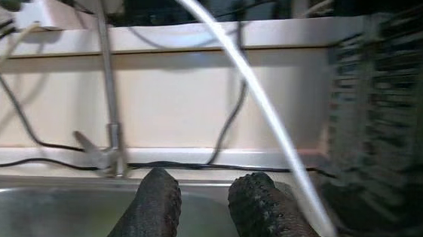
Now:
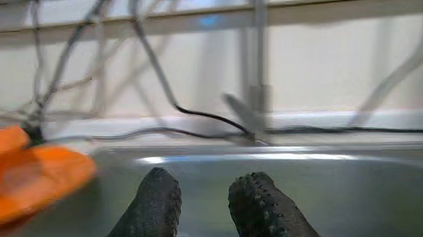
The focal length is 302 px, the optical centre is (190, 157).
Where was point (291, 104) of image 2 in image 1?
[154, 140]
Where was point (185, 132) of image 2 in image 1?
[61, 163]
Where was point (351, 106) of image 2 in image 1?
[204, 144]
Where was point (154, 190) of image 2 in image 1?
on the gripper
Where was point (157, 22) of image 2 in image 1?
[31, 63]
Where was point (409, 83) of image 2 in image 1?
[252, 126]
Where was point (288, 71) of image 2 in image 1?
[148, 111]
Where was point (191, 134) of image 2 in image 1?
[65, 165]
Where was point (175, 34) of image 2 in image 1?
[48, 74]
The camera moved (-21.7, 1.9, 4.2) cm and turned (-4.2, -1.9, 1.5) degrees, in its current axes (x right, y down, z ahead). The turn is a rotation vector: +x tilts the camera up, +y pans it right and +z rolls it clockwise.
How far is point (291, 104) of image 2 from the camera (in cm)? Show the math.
In image 1: (154, 140)
Lens distortion: small
With the camera's turn undone = (154, 140) rotated by (4.2, 1.9, -1.5) degrees = (163, 119)
Disparity in x = 163 - 291 = -128 px
Pixels from centre = 163 - 190 = -27 px
Depth = (focal length * move right - pixels from centre * move ahead) / disparity = (302 * (-21.7) - (-27) * 4.2) / (-128) = (-6553.4 - (-113.4)) / (-128) = -6440 / (-128) = 50.3 cm
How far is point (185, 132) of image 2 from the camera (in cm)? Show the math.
In image 1: (61, 163)
Lens distortion: small
With the camera's turn undone = (61, 163) rotated by (4.2, 1.9, -1.5) degrees = (72, 144)
Disparity in x = 72 - 185 = -113 px
Pixels from centre = 72 - 190 = -118 px
Depth = (focal length * move right - pixels from centre * move ahead) / disparity = (302 * (-21.7) - (-118) * 4.2) / (-113) = (-6553.4 - (-495.6)) / (-113) = -6057.8 / (-113) = 53.6 cm
